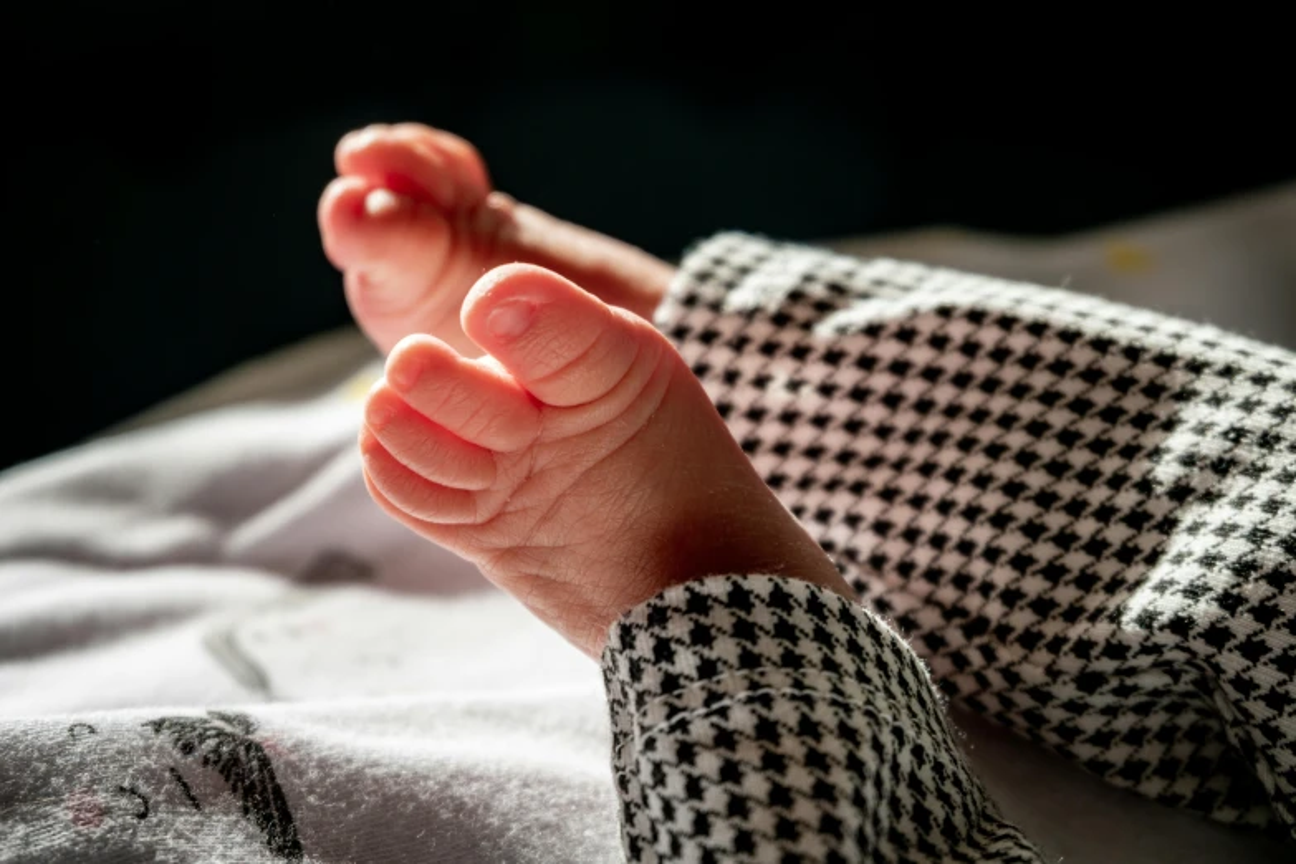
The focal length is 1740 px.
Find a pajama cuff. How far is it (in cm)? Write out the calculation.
Location: (758, 656)
Endpoints: (603, 652), (921, 662)
Size in the image = sqrt((921 - 603)**2 + (662 - 652)**2) = 318 px
Actual size ~ 3.8 cm
Depth = focal length * actual size / size in the image = 1740 * 3.8 / 318 = 20.8 cm
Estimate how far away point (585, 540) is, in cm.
22.7
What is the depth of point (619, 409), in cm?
22.3
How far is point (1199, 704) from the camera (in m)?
0.228
